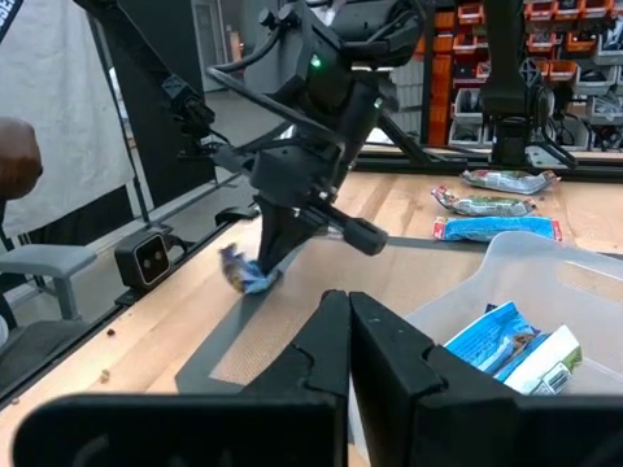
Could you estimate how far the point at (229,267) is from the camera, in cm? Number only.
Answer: 43
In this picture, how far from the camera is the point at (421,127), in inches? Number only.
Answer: 116
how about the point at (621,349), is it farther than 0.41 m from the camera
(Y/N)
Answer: N
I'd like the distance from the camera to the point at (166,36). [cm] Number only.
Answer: 299
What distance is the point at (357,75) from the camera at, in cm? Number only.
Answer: 36
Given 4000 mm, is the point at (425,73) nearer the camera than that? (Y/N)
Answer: Y
